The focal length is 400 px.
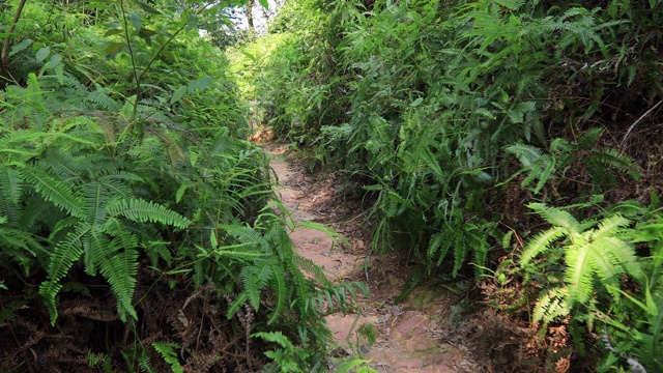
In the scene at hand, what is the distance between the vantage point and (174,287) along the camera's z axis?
198 centimetres

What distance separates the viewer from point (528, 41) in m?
3.18

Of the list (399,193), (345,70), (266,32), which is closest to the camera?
(399,193)

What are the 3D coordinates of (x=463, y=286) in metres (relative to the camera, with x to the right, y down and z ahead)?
(1.09, 0.82, 3.25)

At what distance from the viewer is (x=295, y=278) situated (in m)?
2.19

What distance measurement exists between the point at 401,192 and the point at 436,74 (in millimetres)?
1406

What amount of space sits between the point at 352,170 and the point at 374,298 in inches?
89.4

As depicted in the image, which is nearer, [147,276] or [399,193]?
[147,276]

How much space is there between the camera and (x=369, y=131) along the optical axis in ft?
15.0

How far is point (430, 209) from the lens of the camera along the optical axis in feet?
11.7

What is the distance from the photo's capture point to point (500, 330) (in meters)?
2.59

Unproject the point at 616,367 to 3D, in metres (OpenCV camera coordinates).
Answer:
(1.42, 0.90, 1.97)

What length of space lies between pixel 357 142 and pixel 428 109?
1321 mm

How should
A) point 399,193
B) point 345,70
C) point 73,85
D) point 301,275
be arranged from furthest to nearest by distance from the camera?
point 345,70 > point 399,193 > point 73,85 > point 301,275

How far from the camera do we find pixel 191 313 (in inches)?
77.5

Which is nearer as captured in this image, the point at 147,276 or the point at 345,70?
the point at 147,276

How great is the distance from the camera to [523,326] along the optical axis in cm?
251

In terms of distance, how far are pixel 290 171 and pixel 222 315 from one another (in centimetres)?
576

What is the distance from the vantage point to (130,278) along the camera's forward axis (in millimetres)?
1642

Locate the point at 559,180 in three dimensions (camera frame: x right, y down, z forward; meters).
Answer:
(1.62, -0.04, 2.80)

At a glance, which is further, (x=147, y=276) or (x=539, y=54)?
(x=539, y=54)

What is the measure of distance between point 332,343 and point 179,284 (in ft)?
3.93

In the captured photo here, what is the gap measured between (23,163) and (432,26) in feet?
13.3
